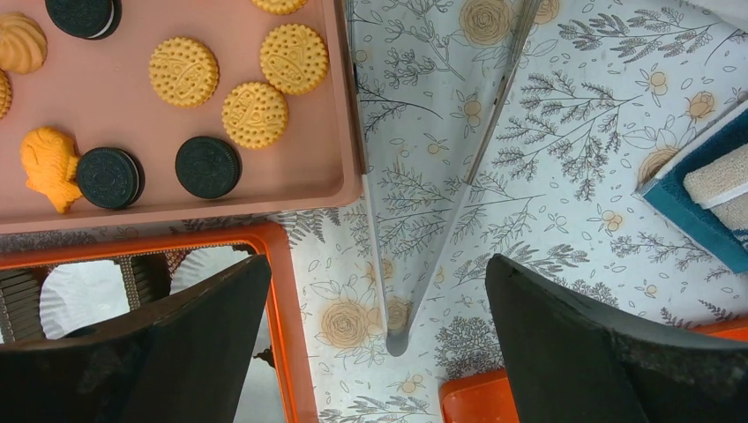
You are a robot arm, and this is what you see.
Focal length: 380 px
I need to move sideways to line up with the tray near column 304, row 181, and the move is 0.054 m to the left.
To be level with the tray near column 304, row 181, the gripper must still advance 0.123 m.
